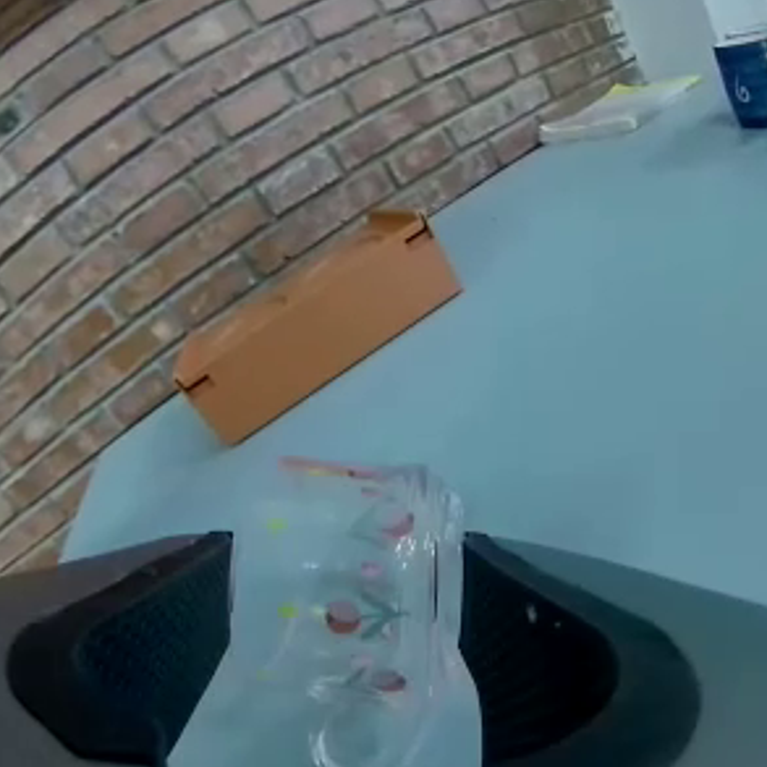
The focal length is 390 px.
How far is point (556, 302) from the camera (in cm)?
25.2
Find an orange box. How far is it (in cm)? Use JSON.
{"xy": [323, 325], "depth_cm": 30.9}
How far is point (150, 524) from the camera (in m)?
0.305
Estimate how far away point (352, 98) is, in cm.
50.1
